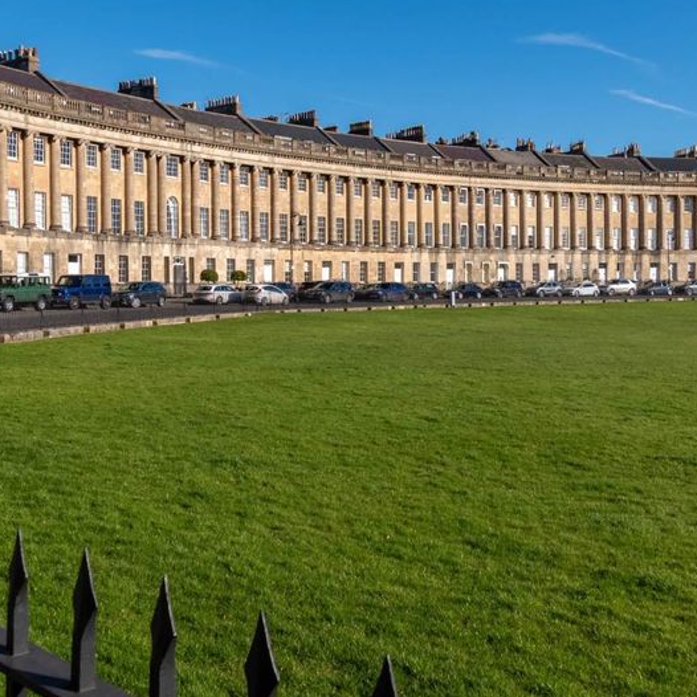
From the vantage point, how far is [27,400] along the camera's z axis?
17703mm

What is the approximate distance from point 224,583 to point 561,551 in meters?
3.04

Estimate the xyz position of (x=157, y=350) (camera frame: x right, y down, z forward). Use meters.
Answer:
(-5.82, 0.07, 29.53)

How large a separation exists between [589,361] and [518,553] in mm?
18368

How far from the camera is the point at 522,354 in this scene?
28.2 metres

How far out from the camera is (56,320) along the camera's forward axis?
3918 centimetres

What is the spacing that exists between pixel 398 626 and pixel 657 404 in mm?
11746

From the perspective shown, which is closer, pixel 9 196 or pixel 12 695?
pixel 12 695

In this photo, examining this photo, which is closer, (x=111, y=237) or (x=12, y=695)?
(x=12, y=695)

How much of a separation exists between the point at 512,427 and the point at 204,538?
7.12m

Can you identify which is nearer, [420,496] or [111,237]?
[420,496]

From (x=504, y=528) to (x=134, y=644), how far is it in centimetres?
412

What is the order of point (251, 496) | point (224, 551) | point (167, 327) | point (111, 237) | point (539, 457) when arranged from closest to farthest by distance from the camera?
1. point (224, 551)
2. point (251, 496)
3. point (539, 457)
4. point (167, 327)
5. point (111, 237)

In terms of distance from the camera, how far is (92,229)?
79515 mm

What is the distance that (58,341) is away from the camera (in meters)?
33.1

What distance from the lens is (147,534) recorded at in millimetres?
9021

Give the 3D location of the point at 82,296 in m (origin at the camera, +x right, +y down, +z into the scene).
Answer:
(-15.61, -3.05, 57.20)

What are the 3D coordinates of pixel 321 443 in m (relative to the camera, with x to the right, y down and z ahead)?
(-0.38, 1.34, 13.62)

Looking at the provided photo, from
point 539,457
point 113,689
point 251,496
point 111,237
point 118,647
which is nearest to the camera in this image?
point 113,689

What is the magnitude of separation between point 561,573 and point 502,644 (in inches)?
66.1

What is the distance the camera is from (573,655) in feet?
20.9

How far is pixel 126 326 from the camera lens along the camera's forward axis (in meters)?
40.9

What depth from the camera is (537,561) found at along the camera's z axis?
835cm
